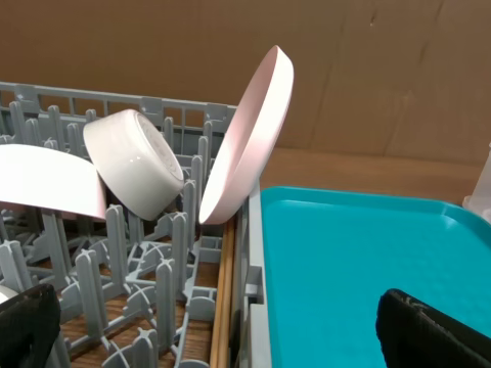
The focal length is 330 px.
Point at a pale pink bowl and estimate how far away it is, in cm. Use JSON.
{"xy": [276, 80], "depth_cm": 24.9}
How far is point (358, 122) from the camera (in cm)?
59.0
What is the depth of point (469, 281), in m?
0.347
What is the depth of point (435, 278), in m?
0.347
